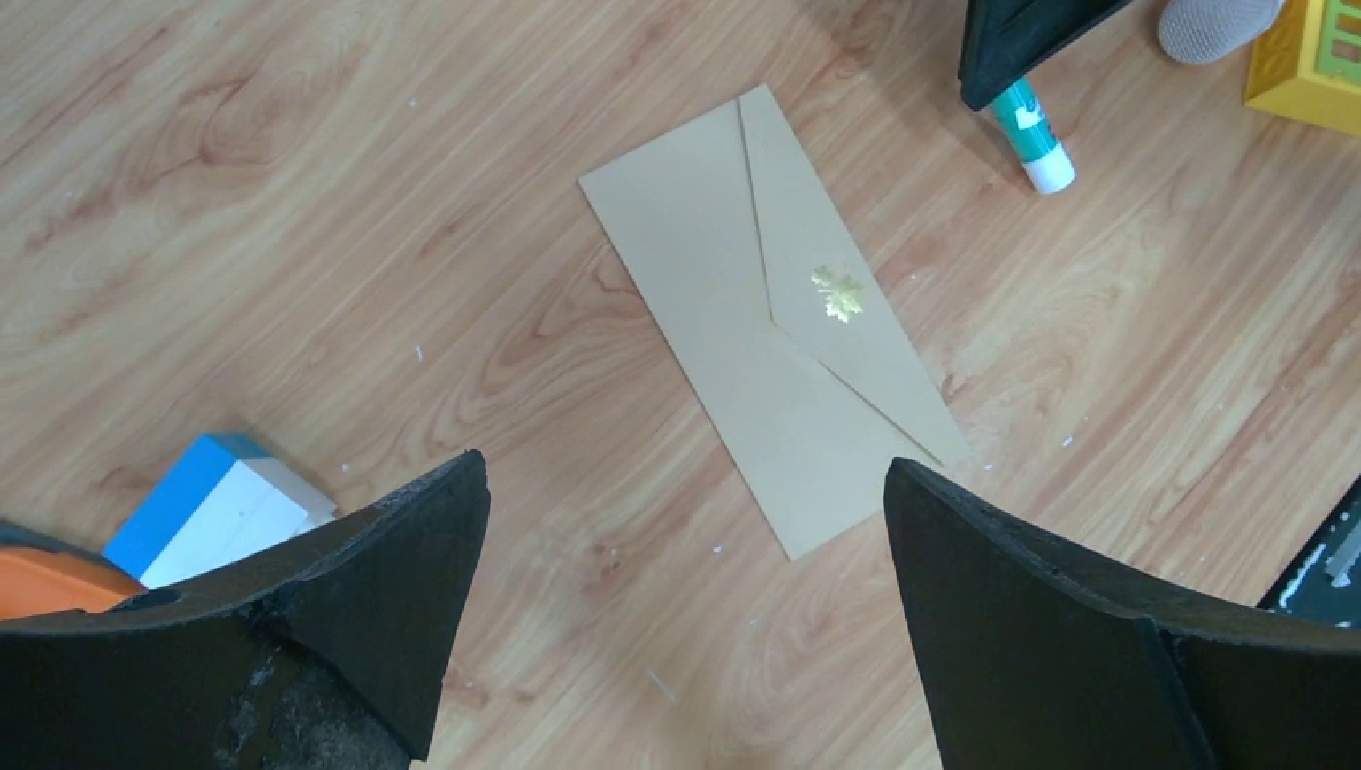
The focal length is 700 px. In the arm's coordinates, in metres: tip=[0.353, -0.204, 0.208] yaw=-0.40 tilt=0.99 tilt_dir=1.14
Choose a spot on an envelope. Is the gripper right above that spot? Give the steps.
Envelope: at (724, 228)
Spot straight below the gripper: (665, 467)
Error right in the picture ≈ 0.028 m
Error up in the picture ≈ 0.121 m
Picture right, in the arm's axes = (cos(yaw), sin(yaw)) = (cos(-0.40), sin(-0.40)) = (0.921, -0.389)
Picture up, in the arm's axes = (-sin(yaw), cos(yaw)) = (0.389, 0.921)
Move = error right × picture right + error up × picture up = 0.028 × (0.921, -0.389) + 0.121 × (0.389, 0.921) = (0.073, 0.101) m
New position = tip + move = (0.353, -0.204) + (0.073, 0.101) = (0.426, -0.103) m
Length of the move = √(0.073² + 0.101²) = 0.125 m
Lined up (within 0.02 m)? 0.125 ≥ 0.02, so no
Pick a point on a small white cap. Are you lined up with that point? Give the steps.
Small white cap: at (1052, 172)
Spot straight below the gripper: (665, 467)
Error right in the picture ≈ 0.195 m
Error up in the picture ≈ 0.151 m
Picture right, in the arm's axes = (cos(yaw), sin(yaw)) = (cos(-0.40), sin(-0.40)) = (0.921, -0.389)
Picture up, in the arm's axes = (-sin(yaw), cos(yaw)) = (0.389, 0.921)
Move = error right × picture right + error up × picture up = 0.195 × (0.921, -0.389) + 0.151 × (0.389, 0.921) = (0.238, 0.063) m
New position = tip + move = (0.353, -0.204) + (0.238, 0.063) = (0.591, -0.141) m
Length of the move = √(0.238² + 0.063²) = 0.246 m
Lined up (within 0.02 m)? 0.246 ≥ 0.02, so no
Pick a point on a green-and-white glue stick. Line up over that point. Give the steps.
Green-and-white glue stick: at (1018, 111)
Spot straight below the gripper: (665, 467)
Error right in the picture ≈ 0.169 m
Error up in the picture ≈ 0.175 m
Picture right, in the arm's axes = (cos(yaw), sin(yaw)) = (cos(-0.40), sin(-0.40)) = (0.921, -0.389)
Picture up, in the arm's axes = (-sin(yaw), cos(yaw)) = (0.389, 0.921)
Move = error right × picture right + error up × picture up = 0.169 × (0.921, -0.389) + 0.175 × (0.389, 0.921) = (0.224, 0.095) m
New position = tip + move = (0.353, -0.204) + (0.224, 0.095) = (0.577, -0.109) m
Length of the move = √(0.224² + 0.095²) = 0.243 m
Lined up already (within 0.02 m)? 0.243 ≥ 0.02, so no
